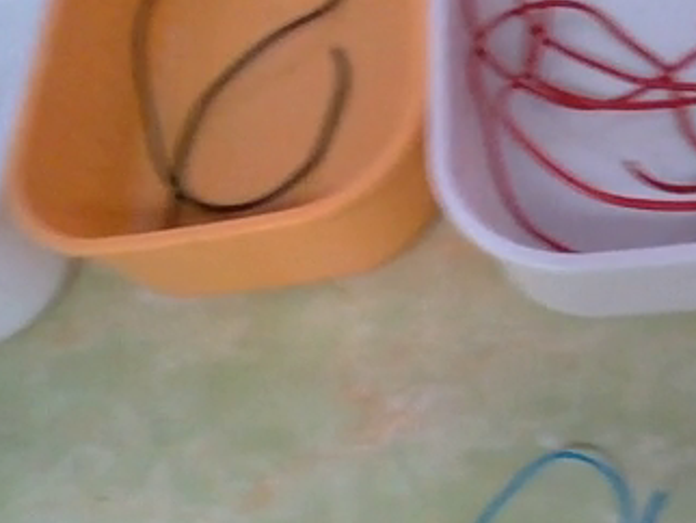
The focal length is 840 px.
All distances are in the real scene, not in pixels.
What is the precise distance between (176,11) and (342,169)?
140mm

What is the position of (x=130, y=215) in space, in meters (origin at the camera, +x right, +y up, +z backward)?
(-0.092, 0.020, -0.386)

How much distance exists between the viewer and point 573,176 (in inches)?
12.57

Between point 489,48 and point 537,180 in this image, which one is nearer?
point 537,180

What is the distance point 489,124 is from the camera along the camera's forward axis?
1.069ft

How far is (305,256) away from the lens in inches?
12.16

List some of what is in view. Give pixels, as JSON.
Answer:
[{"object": "black cable", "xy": [230, 65]}]

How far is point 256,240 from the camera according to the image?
11.49 inches

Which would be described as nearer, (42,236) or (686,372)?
(686,372)

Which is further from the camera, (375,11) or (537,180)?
(375,11)

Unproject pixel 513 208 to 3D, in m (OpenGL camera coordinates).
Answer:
(0.062, 0.020, -0.311)

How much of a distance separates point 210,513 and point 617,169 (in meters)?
0.200

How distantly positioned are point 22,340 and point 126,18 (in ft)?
0.509

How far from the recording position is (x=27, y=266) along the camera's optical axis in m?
0.359

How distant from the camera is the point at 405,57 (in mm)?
382

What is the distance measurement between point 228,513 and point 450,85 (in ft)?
0.567

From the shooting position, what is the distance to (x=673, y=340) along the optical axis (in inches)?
11.12

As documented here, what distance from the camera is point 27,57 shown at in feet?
1.201
